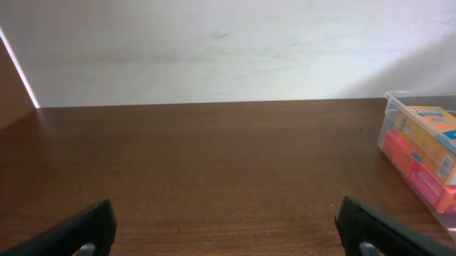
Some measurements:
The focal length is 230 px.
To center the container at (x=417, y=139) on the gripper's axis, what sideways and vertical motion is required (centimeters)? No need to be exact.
27 to the right / 8 down

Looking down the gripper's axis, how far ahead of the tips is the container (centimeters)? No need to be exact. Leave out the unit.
21

